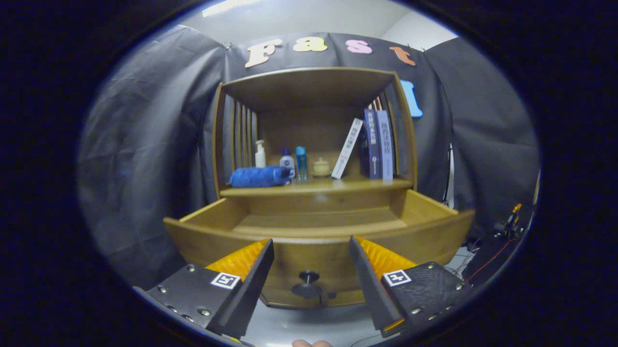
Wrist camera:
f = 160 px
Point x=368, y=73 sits 338 mm from the camera.
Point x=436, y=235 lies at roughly 148 mm from the camera.
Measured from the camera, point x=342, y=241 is 154 mm away.
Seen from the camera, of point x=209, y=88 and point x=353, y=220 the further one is point x=209, y=88.
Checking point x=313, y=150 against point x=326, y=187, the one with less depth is point x=326, y=187.
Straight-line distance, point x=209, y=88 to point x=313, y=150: 796 mm.
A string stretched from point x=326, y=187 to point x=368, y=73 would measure 411 mm.
